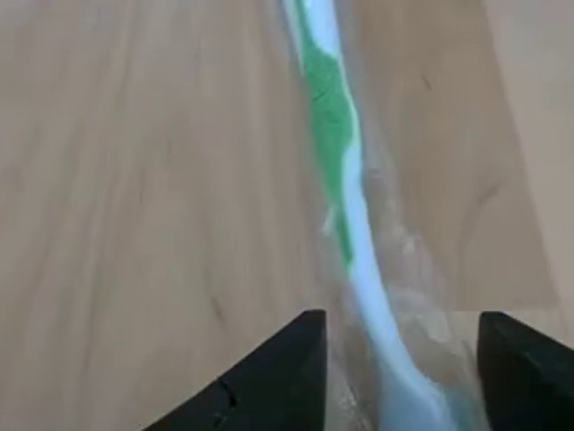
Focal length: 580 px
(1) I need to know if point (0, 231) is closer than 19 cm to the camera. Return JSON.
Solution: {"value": true}
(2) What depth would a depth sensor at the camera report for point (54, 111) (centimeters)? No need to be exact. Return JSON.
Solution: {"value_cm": 12}
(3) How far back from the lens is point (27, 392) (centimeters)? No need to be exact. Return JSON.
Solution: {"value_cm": 9}
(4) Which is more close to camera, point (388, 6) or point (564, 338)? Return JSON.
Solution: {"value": "point (564, 338)"}
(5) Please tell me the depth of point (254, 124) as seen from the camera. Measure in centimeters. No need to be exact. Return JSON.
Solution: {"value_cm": 12}
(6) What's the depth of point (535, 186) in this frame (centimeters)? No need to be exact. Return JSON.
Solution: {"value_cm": 12}
